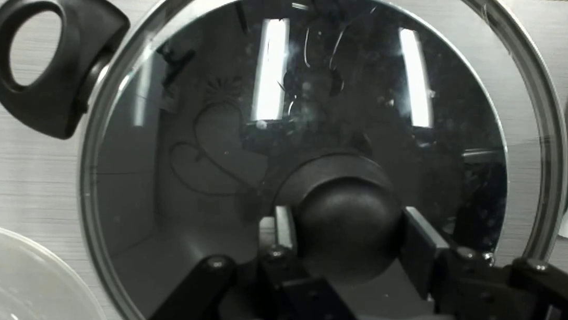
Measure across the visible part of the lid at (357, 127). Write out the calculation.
Real size ≈ 24.2 cm
Edges: (80, 175), (553, 94)
Size in the image = sqrt((553 - 80)^2 + (175 - 94)^2) = 480 px
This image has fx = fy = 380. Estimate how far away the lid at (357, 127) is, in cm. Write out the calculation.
Depth = focal length * real size / size in the image = 380 * 24.2 / 480 = 19.2 cm
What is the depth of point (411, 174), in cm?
20.1
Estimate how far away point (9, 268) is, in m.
0.326
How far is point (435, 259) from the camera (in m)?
0.131
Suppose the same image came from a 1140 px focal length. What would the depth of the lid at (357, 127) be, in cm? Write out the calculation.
Depth = focal length * real size / size in the image = 1140 * 24.2 / 480 = 57.5 cm
